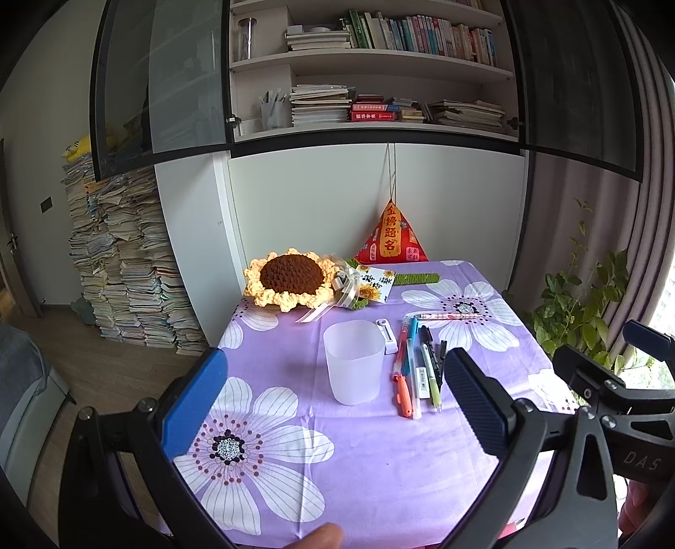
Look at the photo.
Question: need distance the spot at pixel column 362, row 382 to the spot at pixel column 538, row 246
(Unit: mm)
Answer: 936 mm.

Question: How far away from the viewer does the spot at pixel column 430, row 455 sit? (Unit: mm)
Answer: 239 mm.

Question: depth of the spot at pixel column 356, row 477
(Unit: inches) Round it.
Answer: 9 in.

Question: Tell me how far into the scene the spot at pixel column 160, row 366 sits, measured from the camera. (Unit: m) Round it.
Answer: 1.00 m.

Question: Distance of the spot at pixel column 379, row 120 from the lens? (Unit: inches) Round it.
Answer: 27 in.

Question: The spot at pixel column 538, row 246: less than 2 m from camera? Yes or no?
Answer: Yes.

